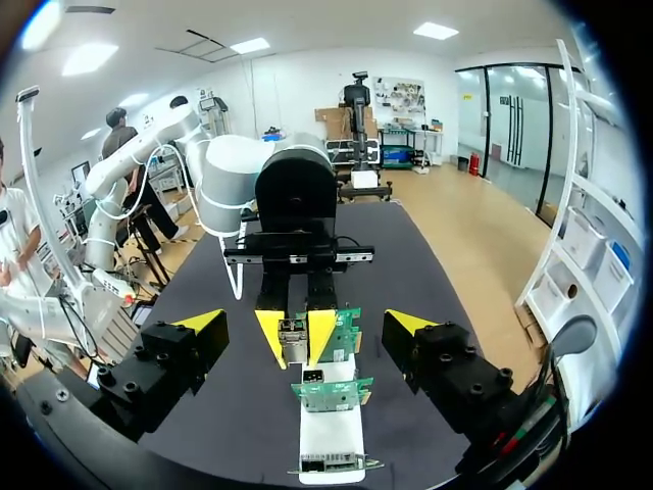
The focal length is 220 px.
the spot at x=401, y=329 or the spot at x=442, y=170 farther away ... spot at x=442, y=170
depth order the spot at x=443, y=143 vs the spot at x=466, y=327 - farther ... spot at x=443, y=143
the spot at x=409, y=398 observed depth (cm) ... 21.3
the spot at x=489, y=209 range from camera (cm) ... 200.3
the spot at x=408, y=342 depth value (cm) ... 7.7
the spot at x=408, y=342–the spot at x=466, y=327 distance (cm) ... 32.8
